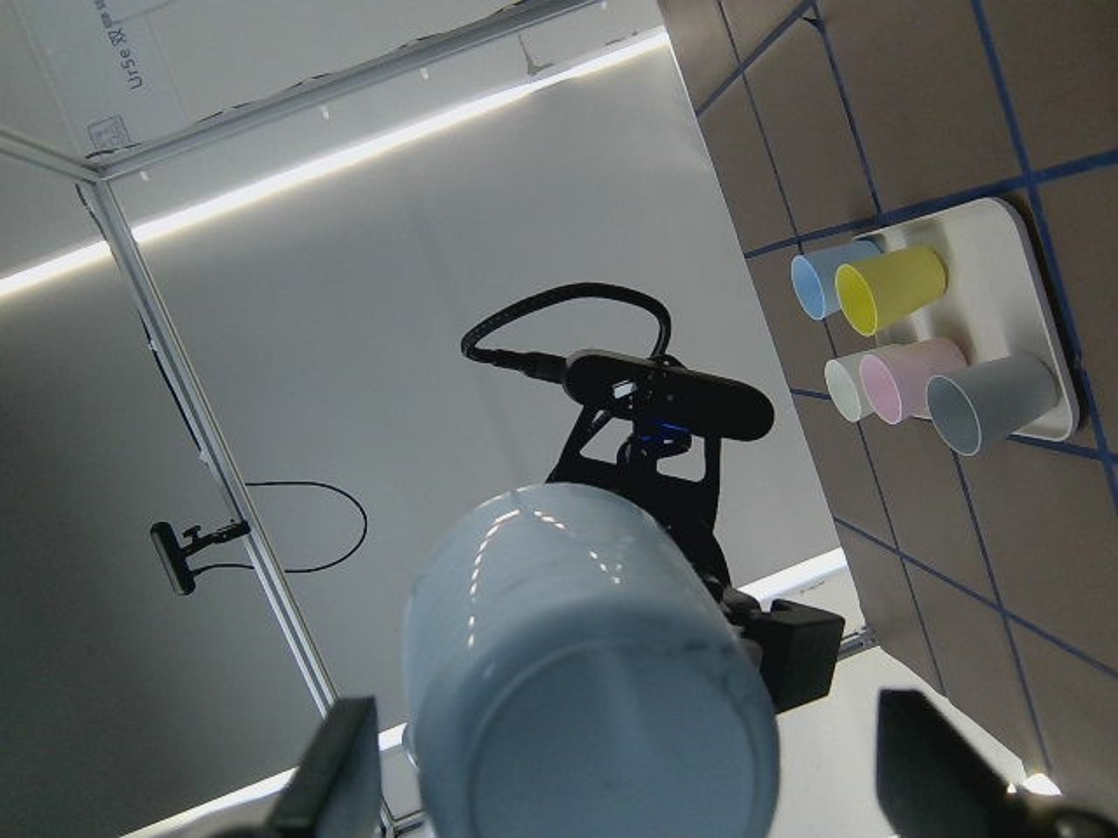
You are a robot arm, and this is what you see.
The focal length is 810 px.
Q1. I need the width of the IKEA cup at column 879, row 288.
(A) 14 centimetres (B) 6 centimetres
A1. (B) 6 centimetres

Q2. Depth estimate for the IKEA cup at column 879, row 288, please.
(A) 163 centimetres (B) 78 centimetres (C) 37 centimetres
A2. (B) 78 centimetres

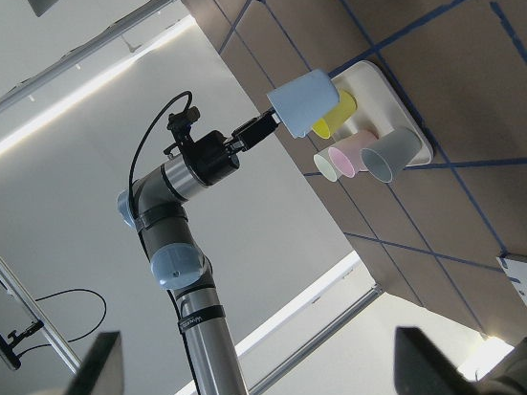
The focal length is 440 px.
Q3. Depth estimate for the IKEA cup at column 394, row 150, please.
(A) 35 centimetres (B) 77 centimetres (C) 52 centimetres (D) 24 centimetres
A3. (B) 77 centimetres

